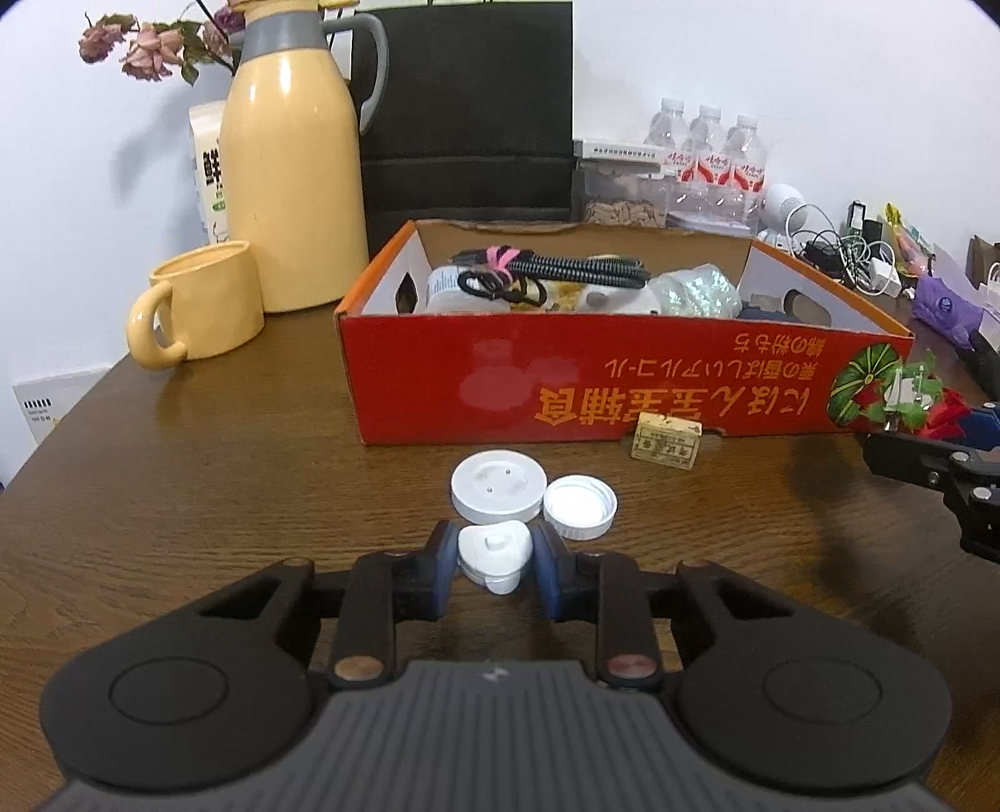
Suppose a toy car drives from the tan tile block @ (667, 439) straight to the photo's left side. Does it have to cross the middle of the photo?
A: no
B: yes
B
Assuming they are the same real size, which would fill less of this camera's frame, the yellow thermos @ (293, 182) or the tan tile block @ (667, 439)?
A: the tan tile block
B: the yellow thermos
B
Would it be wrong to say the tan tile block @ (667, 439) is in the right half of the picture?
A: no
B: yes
A
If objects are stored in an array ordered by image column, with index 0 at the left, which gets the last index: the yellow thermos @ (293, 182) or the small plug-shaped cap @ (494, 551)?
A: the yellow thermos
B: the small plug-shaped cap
B
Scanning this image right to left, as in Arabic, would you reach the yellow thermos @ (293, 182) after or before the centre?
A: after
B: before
A
